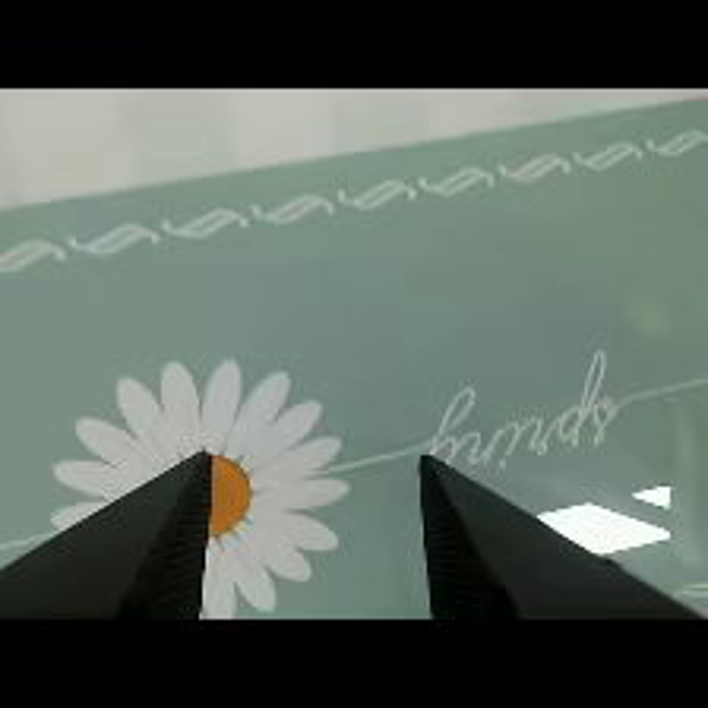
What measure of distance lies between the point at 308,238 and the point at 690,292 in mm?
181

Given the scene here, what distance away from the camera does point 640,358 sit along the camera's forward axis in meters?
0.350

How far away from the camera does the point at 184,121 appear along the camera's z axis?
11.20 inches

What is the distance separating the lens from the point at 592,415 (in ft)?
1.146

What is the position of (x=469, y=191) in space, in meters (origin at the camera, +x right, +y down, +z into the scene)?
(0.058, -0.073, 0.315)

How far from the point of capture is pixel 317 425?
0.317 m

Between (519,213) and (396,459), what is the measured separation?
118 millimetres

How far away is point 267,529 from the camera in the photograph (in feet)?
1.050

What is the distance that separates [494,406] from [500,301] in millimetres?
46

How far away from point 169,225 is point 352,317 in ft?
0.267

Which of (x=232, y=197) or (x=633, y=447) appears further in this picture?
(x=633, y=447)

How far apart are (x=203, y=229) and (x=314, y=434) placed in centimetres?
9.5

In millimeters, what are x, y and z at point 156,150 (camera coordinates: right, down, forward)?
(-65, -81, 284)

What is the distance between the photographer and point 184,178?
0.288m

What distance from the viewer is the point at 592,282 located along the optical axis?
0.336 meters

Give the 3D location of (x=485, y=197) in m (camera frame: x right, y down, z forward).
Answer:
(0.065, -0.071, 0.317)

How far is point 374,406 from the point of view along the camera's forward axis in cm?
32.2

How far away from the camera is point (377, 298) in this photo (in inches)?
12.36

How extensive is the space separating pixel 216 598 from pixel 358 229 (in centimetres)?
16.5
